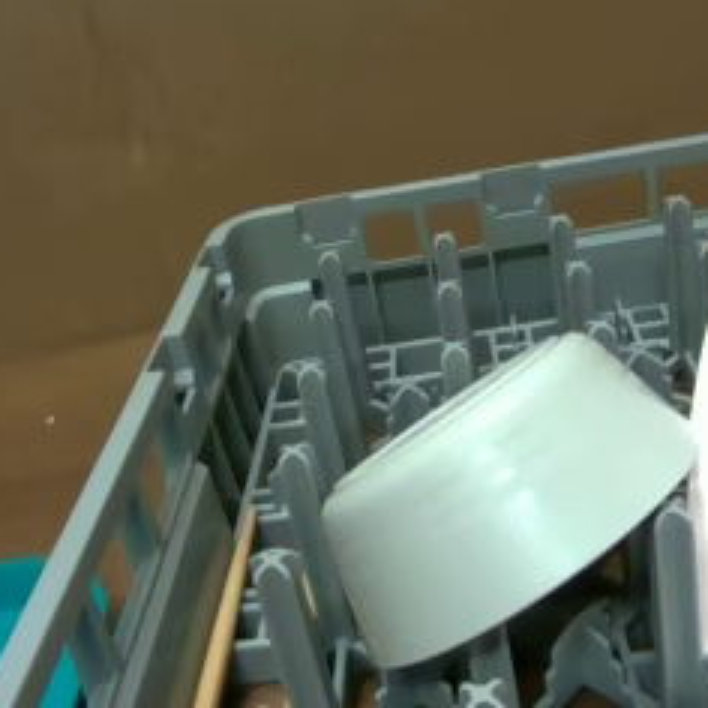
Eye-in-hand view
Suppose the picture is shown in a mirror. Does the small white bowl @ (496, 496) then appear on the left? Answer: Yes
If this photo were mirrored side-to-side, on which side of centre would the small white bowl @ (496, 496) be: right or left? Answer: Left
